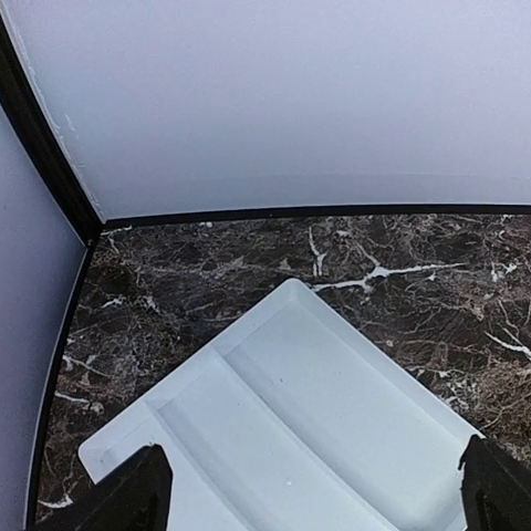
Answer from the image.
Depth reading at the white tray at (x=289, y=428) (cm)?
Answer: 31.1 cm
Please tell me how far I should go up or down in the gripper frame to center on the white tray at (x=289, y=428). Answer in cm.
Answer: 16.8 cm down
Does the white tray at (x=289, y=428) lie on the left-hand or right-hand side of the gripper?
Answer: left
